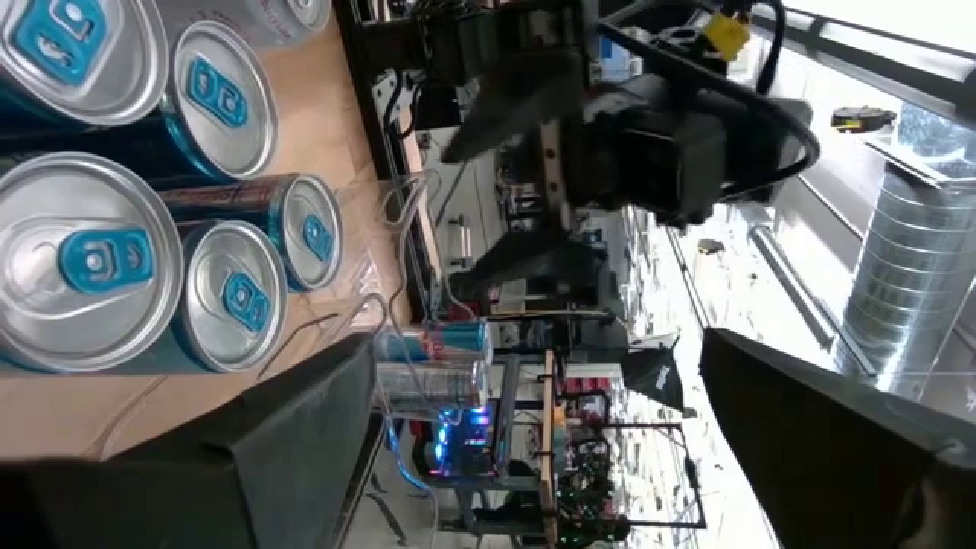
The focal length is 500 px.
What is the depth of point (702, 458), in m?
3.403
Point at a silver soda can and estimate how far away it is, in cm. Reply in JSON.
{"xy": [276, 23], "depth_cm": 24.8}
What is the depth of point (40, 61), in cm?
11.0
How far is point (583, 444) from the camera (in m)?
3.354
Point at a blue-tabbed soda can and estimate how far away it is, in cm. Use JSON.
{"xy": [221, 337], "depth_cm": 16.2}
